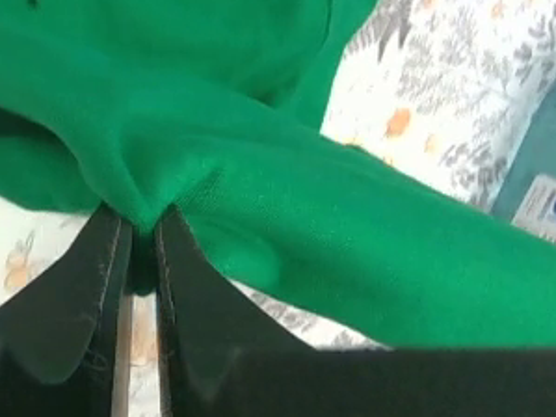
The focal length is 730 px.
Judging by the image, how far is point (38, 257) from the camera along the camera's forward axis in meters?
0.323

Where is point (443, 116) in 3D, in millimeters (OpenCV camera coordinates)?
(108, -62, 506)

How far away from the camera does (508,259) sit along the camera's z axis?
0.724ft

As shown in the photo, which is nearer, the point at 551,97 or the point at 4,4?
the point at 4,4

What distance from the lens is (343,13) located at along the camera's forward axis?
0.375 meters

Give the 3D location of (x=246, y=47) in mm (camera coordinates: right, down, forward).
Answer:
(-14, -74, 332)

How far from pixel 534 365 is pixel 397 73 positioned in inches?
16.98

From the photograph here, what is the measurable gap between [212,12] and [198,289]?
24.2 centimetres

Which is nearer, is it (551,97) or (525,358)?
(525,358)

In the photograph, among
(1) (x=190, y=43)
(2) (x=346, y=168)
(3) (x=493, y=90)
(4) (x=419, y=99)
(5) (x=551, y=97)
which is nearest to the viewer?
(2) (x=346, y=168)

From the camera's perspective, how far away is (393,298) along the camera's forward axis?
0.196 m

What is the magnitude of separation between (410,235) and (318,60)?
0.661 feet

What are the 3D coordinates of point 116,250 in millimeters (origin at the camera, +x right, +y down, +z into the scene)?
(-25, 7, 113)

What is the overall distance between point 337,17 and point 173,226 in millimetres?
269

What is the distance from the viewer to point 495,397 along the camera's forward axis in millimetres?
35

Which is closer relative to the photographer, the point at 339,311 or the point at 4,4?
the point at 339,311

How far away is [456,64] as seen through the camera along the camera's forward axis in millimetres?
494

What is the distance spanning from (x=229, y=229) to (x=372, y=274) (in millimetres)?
43

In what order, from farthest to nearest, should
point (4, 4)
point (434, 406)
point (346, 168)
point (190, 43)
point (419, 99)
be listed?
point (419, 99) > point (190, 43) > point (4, 4) > point (346, 168) > point (434, 406)

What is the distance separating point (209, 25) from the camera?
317 mm

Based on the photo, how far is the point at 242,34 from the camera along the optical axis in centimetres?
33.0

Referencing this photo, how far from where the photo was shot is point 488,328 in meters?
0.217

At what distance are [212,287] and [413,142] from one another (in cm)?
41.2
